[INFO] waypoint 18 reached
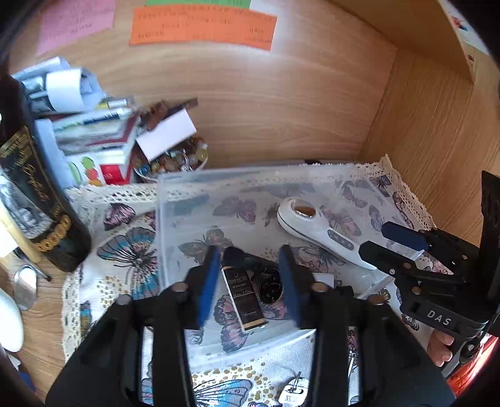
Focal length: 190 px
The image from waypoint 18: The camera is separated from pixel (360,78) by 0.294m.
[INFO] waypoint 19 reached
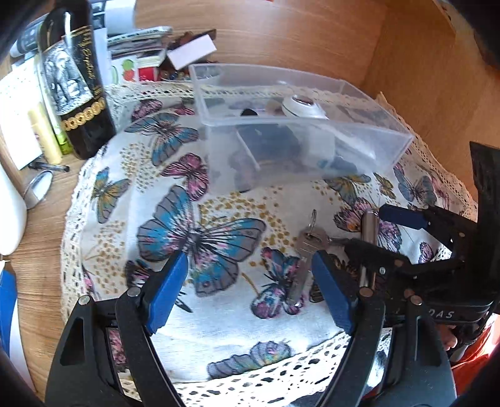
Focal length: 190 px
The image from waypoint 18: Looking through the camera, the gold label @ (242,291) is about 0.160m away.
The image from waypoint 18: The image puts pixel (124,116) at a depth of 0.147m.
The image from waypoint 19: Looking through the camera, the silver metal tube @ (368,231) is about 0.147m away.
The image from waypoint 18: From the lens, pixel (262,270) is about 0.175m away.
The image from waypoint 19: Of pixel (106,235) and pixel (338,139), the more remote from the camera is pixel (338,139).
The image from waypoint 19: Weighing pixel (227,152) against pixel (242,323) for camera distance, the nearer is pixel (242,323).
